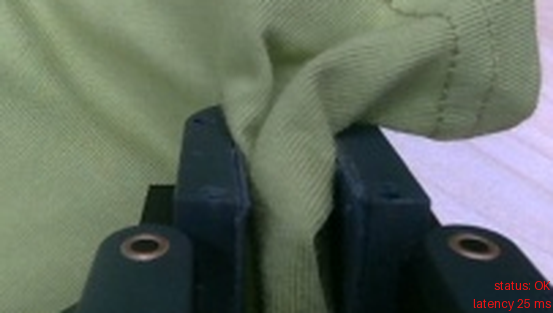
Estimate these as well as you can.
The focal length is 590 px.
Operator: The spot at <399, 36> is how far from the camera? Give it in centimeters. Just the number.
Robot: 8.5
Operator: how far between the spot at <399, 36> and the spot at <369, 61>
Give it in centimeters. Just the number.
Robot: 0.6
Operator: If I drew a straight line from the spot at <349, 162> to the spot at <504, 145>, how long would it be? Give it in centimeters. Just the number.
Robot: 13.4
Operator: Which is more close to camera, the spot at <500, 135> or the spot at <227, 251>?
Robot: spot at <227, 251>
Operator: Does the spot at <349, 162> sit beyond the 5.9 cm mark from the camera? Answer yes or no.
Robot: yes
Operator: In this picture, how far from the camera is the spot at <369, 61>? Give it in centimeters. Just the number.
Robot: 8.4
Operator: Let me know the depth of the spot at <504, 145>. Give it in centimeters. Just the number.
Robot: 20.0
